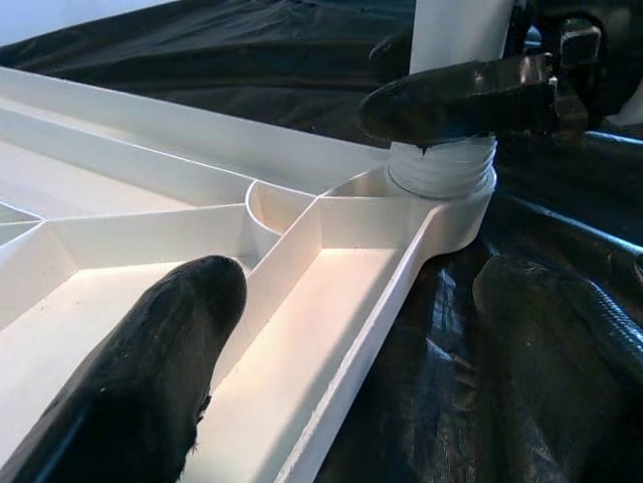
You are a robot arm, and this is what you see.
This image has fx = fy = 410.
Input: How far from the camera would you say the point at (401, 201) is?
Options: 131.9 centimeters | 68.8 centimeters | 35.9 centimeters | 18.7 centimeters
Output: 18.7 centimeters
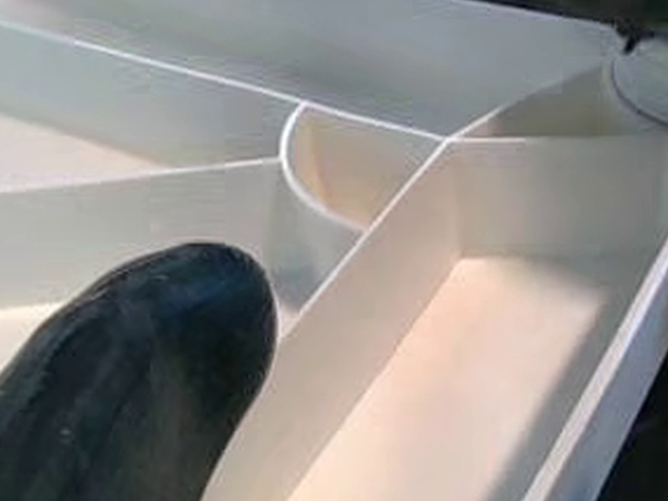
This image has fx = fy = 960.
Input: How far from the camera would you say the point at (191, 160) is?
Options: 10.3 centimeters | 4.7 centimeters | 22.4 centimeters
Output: 22.4 centimeters
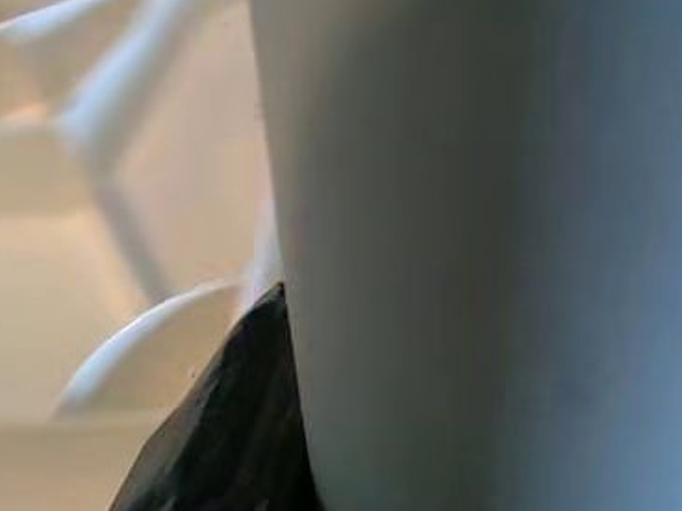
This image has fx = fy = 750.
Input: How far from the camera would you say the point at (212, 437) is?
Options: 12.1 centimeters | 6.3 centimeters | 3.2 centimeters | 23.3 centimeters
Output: 6.3 centimeters
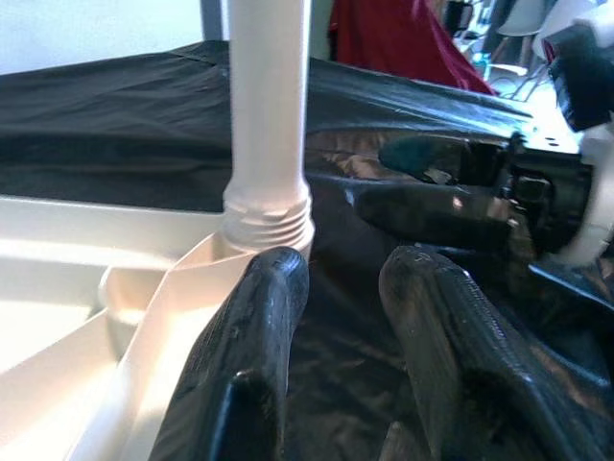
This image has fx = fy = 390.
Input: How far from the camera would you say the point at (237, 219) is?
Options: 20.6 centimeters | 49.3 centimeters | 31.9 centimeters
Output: 20.6 centimeters
